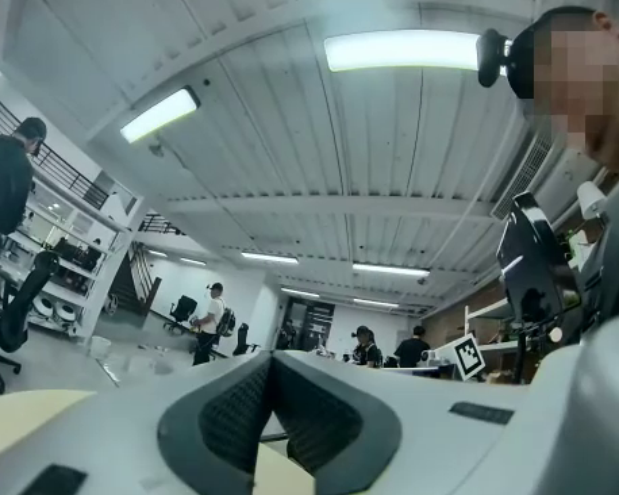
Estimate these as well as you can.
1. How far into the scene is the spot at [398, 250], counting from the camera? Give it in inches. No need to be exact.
137 in
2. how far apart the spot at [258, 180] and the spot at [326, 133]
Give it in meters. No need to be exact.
1.12 m
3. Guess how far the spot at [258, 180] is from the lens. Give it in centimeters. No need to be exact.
250 cm
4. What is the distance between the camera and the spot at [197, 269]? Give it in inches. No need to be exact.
199 in
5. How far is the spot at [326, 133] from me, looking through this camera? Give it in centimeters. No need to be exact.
175 cm
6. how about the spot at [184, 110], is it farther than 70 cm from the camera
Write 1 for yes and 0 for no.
1
